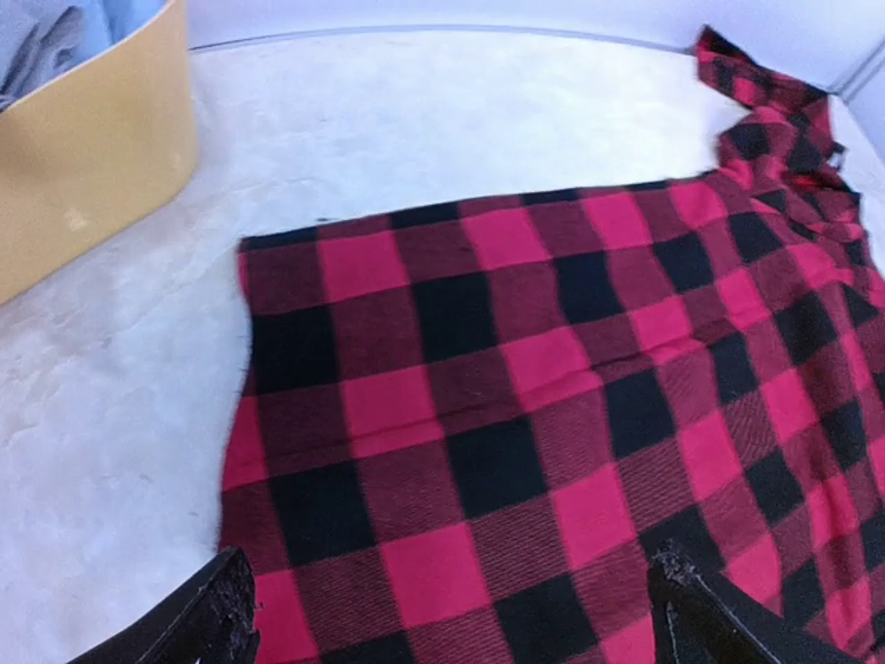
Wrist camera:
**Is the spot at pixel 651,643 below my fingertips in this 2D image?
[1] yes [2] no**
[1] yes

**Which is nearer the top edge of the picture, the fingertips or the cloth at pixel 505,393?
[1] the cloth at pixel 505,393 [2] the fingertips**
[1] the cloth at pixel 505,393

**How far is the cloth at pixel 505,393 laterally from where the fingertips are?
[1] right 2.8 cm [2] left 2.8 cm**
[1] right 2.8 cm

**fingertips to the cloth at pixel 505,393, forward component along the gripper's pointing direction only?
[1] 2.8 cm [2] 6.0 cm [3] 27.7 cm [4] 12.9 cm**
[4] 12.9 cm

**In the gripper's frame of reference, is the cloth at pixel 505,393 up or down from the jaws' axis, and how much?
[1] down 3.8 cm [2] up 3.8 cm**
[1] down 3.8 cm

